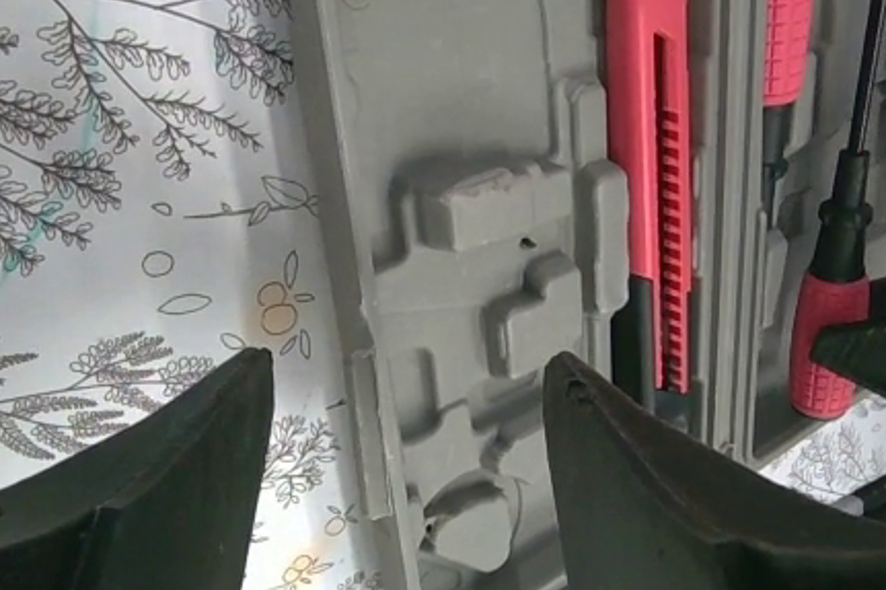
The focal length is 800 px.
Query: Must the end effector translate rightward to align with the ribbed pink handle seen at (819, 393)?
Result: yes
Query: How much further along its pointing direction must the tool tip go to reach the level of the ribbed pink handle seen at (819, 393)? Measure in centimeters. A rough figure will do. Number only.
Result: 6
